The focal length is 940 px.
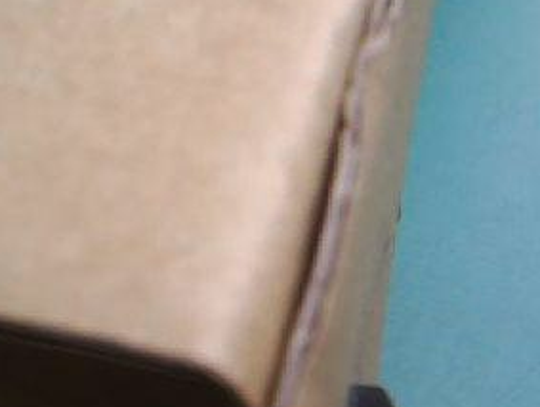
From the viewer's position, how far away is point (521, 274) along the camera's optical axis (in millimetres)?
276

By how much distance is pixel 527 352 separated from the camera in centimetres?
26.1

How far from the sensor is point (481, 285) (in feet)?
0.90

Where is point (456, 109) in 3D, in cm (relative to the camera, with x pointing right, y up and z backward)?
(6.3, 3.2, -31.6)

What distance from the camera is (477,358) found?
261 mm

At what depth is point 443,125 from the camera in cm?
31.2

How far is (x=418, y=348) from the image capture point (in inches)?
10.36

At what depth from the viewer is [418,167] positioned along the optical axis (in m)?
0.30

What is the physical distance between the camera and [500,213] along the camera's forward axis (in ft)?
0.95

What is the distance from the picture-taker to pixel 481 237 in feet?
0.93

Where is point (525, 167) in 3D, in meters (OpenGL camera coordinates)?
(0.082, 0.012, -0.299)
